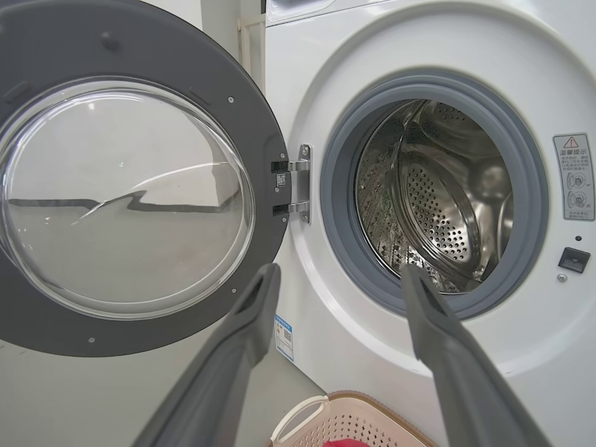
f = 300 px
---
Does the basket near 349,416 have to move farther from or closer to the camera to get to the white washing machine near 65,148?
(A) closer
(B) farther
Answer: (A) closer
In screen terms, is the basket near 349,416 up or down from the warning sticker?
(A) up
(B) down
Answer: (B) down
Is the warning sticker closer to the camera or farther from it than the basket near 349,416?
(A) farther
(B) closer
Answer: (B) closer
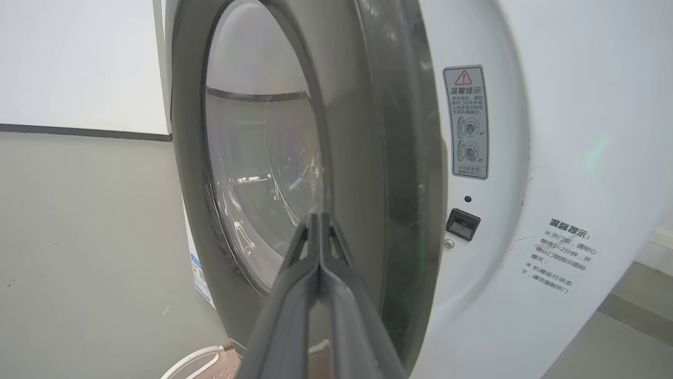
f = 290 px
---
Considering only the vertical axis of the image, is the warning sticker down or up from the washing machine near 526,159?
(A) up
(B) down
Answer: (A) up
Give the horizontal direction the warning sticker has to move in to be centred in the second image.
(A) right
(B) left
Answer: (B) left
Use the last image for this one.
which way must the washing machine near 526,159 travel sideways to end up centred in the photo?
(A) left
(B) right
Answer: (A) left
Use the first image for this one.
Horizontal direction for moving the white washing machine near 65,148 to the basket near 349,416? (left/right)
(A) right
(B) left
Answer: (A) right
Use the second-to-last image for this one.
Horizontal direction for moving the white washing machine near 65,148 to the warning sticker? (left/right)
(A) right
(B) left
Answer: (A) right
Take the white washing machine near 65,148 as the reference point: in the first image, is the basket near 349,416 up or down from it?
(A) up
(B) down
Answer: (B) down
